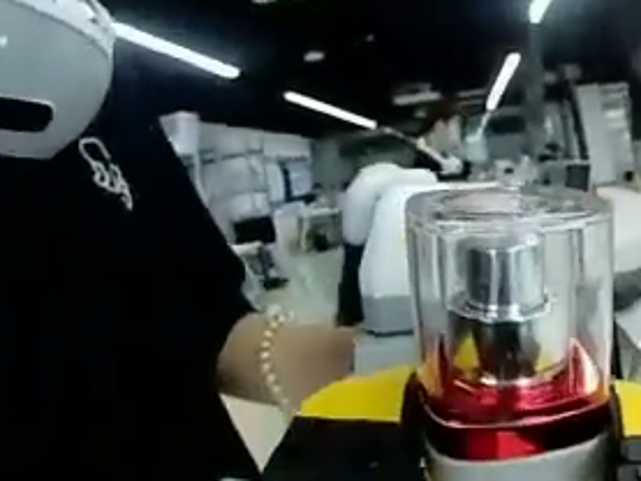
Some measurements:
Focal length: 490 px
Operator: What's the z-distance of the spot at pixel 385,327 from the camera? Measure in centimetres. A rough figure will do. Tell me briefly.
Robot: The spot at pixel 385,327 sits about 21 cm away.
Operator: Which is nearest the camera out of the spot at pixel 401,93 and the spot at pixel 382,301? Tell me briefly.
Robot: It looks like the spot at pixel 382,301 is nearer.
Operator: What's the camera depth reading for the spot at pixel 505,290? Measure in centimetres. A rough figure will do. Tell me briefly.
Robot: The spot at pixel 505,290 sits about 8 cm away.
Operator: Between the spot at pixel 602,313 and the spot at pixel 382,301, what's the distance? Measure in centimetres. A rough figure will do. Tell me briefly.
Robot: That's roughly 13 cm.
